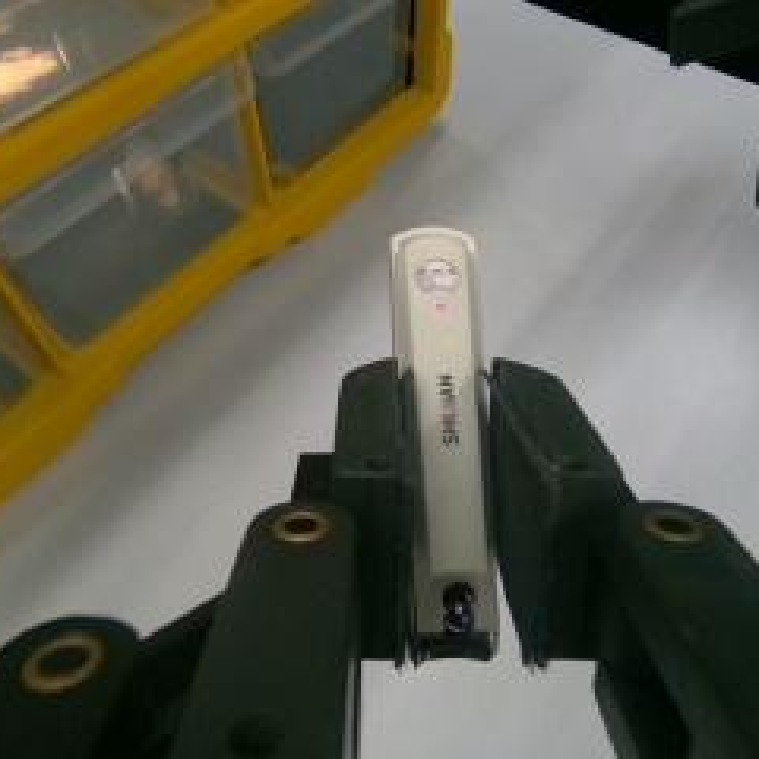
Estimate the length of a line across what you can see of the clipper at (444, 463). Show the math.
Real span ≈ 5.9 cm
Edge pixels: (430, 228), (457, 657)
Span in the image = sqrt((457 - 430)^2 + (657 - 228)^2) = 430 px
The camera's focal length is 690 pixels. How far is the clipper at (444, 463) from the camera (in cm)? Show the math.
Distance = focal length * real span / span in the image = 690 * 5.9 / 430 = 9.5 cm
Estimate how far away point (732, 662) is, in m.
0.05
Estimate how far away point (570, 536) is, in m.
0.07
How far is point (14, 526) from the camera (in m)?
0.27
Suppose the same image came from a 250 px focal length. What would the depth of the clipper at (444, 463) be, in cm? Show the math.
Distance = focal length * real span / span in the image = 250 * 5.9 / 430 = 3.4 cm
